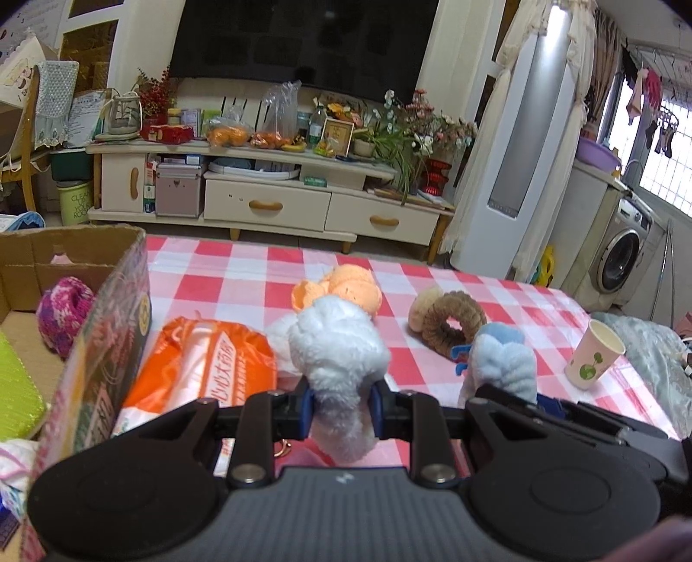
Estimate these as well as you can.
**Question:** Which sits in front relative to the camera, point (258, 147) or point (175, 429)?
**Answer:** Point (175, 429)

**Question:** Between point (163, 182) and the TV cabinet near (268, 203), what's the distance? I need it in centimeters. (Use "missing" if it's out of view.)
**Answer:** Approx. 47 cm

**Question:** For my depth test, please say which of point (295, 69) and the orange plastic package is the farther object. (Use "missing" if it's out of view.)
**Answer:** Point (295, 69)

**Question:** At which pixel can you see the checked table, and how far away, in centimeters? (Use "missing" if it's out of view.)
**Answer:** (225, 277), 38 cm

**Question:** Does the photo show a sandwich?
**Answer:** No

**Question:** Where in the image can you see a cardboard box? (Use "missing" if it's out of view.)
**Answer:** (104, 303)

